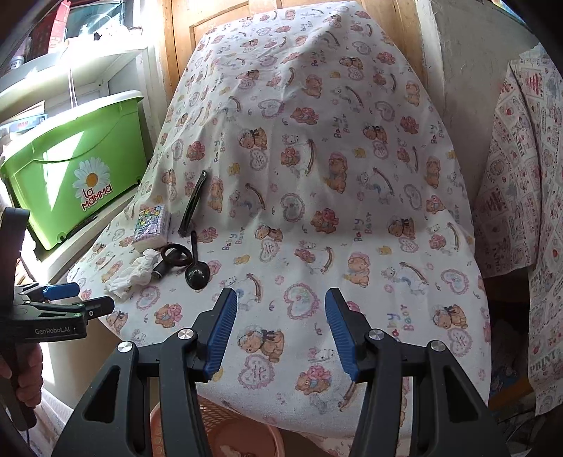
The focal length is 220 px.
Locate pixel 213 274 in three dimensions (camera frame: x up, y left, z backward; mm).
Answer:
(-41, 75, -228)

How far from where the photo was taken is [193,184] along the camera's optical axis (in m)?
0.308

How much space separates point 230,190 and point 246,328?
17.8 cm

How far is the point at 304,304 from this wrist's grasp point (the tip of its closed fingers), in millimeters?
55

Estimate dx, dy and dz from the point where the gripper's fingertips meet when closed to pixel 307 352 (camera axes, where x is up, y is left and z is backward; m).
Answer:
(-0.050, -0.018, -0.016)

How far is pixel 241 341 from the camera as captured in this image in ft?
0.519

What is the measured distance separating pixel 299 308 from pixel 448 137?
327 mm

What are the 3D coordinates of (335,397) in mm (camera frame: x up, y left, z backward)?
(-106, -36, -110)

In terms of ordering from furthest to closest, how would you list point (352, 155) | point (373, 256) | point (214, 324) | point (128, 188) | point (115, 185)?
point (128, 188) > point (115, 185) > point (352, 155) > point (373, 256) > point (214, 324)

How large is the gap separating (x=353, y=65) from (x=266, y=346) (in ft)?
1.247

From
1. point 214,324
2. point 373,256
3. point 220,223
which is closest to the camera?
point 214,324

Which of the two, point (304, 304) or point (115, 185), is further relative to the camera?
point (115, 185)

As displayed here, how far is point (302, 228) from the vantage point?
263 millimetres

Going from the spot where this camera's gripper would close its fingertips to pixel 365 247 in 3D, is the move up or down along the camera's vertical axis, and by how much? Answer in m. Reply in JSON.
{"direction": "up", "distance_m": 0.025}

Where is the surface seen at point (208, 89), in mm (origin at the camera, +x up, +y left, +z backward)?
(252, 124, -292)

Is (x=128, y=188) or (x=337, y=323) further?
(x=128, y=188)

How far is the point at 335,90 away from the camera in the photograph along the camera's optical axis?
0.242m

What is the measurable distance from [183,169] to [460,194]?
42.3 centimetres

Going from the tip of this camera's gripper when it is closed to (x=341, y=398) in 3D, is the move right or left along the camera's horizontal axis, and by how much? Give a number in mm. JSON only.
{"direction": "right", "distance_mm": 39}

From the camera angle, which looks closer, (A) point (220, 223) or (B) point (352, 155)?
(B) point (352, 155)

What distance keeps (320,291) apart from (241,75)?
1.064 ft

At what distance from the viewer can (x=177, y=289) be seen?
21.3cm

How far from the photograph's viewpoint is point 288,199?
266 millimetres

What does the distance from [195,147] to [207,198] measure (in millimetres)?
80

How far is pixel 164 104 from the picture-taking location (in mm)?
467

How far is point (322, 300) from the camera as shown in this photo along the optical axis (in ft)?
0.604

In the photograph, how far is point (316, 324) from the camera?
0.162 metres
